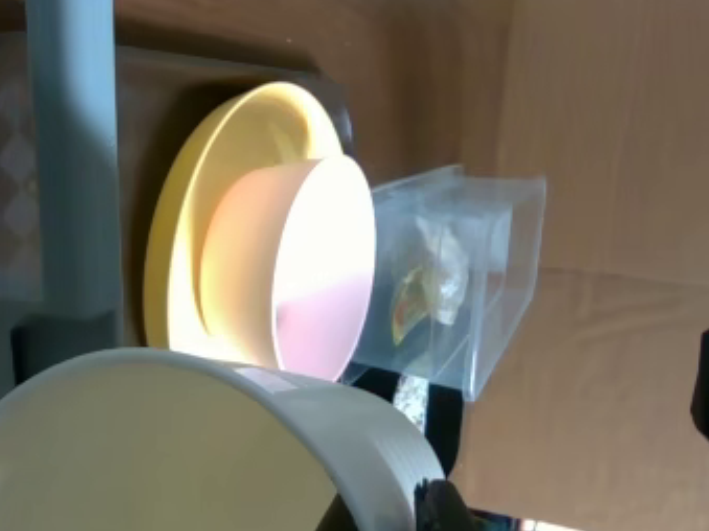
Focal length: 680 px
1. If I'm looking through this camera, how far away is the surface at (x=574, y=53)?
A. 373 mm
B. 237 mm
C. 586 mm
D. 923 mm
D
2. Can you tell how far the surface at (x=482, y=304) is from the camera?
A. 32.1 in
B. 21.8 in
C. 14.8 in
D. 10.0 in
B
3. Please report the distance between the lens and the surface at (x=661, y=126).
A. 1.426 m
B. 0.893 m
B
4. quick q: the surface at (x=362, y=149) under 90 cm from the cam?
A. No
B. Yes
B
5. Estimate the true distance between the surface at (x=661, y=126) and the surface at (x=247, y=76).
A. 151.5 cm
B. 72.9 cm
B
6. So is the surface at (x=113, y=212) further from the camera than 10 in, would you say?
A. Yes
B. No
B
